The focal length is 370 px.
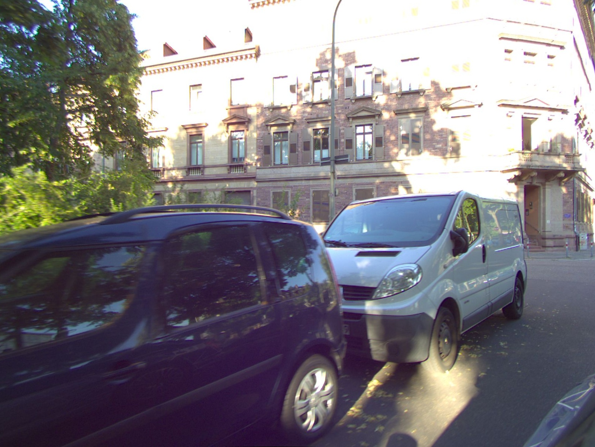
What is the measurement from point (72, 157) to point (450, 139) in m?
21.1

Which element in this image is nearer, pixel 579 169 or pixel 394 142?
pixel 394 142

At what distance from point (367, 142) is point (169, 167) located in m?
14.5

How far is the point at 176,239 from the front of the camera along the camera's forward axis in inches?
82.0

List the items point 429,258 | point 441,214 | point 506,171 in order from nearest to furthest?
point 429,258, point 441,214, point 506,171

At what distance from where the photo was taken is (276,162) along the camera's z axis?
83.4ft

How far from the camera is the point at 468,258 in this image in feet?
14.8

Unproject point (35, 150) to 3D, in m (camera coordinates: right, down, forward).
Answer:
(-7.96, -2.13, 10.66)

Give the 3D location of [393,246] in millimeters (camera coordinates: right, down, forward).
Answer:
(1057, 241, 4181)

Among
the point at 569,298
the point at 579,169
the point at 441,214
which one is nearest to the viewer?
the point at 441,214

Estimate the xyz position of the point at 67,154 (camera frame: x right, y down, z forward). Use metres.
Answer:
(-12.50, -3.59, 19.22)

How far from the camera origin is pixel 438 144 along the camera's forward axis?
74.5 ft

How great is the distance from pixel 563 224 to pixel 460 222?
2314cm

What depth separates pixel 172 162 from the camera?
89.6ft

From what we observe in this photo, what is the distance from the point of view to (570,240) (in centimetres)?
2365

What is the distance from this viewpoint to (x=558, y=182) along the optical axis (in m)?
23.3

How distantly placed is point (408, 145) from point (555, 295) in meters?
16.3

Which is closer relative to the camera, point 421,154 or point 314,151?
point 421,154

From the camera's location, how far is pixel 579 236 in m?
24.4

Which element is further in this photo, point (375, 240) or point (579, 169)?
point (579, 169)

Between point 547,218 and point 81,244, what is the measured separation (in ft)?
87.0

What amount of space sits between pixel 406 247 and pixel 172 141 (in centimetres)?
2628

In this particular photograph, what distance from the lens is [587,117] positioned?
2939cm
